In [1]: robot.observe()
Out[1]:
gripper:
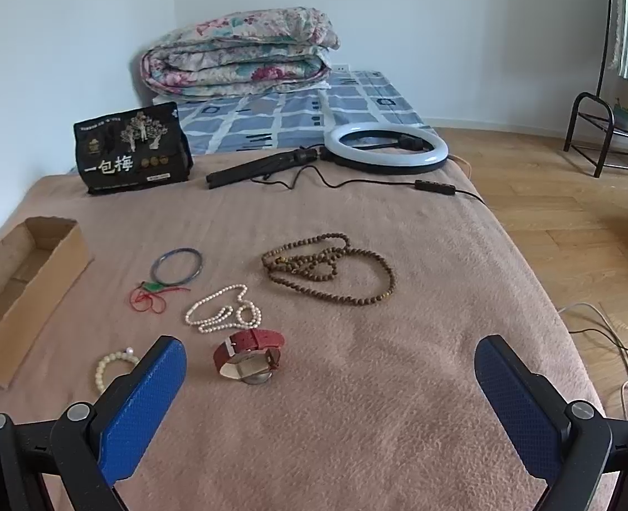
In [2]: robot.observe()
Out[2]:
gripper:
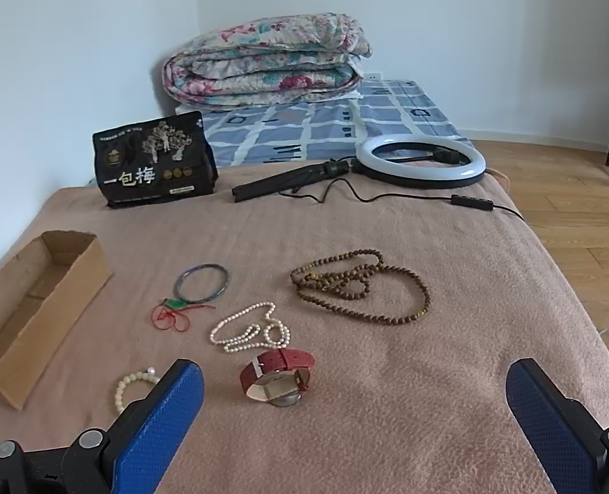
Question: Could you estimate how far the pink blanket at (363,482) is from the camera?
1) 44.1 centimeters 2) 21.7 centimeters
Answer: 2) 21.7 centimeters

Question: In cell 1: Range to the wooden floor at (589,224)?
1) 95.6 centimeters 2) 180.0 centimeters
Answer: 1) 95.6 centimeters

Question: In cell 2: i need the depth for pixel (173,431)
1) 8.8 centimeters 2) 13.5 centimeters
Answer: 1) 8.8 centimeters

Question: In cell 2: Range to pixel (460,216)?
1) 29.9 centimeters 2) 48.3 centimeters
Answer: 2) 48.3 centimeters

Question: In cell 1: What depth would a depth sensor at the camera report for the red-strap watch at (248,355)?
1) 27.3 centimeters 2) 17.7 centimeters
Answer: 1) 27.3 centimeters

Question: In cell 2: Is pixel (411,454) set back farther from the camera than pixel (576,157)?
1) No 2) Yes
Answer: 1) No

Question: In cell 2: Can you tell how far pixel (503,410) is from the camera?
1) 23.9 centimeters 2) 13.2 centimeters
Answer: 1) 23.9 centimeters

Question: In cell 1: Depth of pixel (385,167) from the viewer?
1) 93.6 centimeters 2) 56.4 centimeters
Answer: 2) 56.4 centimeters

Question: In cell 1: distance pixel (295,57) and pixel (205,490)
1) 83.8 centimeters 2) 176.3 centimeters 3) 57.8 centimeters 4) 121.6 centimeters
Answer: 4) 121.6 centimeters

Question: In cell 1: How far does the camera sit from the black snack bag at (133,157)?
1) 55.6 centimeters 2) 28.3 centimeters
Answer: 1) 55.6 centimeters

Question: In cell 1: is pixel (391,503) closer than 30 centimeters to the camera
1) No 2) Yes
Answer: 2) Yes

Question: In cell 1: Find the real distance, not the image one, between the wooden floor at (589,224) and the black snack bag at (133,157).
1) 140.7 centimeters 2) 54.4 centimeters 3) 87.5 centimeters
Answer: 1) 140.7 centimeters

